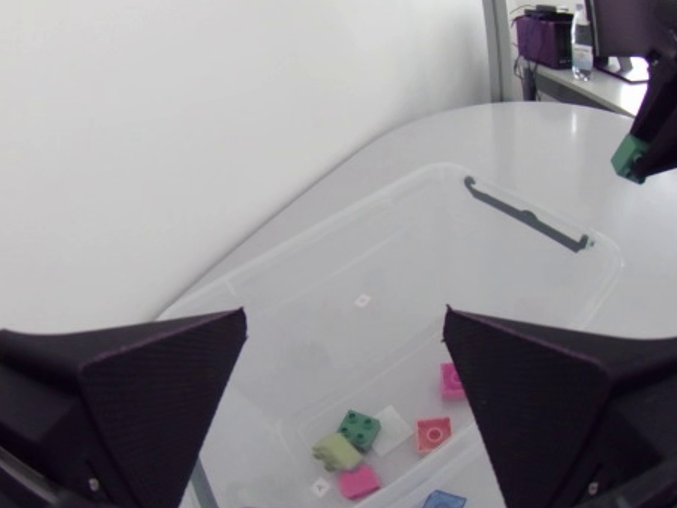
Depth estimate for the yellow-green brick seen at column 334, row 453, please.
25.2 cm.

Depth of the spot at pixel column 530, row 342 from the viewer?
6.1 cm.

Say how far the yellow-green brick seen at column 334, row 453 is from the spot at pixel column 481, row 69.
151.0 cm.

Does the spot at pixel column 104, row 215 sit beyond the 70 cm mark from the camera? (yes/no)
No.

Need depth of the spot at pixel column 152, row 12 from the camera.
33.3 cm.

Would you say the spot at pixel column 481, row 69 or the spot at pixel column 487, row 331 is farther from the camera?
The spot at pixel column 481, row 69.

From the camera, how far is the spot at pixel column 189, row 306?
22.9 cm.

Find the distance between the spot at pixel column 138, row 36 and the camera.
33.7 cm.

